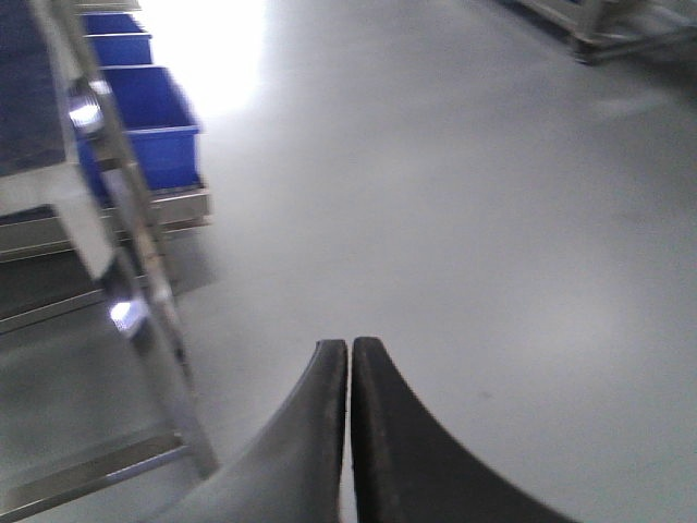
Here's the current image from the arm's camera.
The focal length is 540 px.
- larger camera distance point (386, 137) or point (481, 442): point (386, 137)
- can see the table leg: true
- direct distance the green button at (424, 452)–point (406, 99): not in frame
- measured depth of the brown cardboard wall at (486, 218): not in frame
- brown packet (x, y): not found
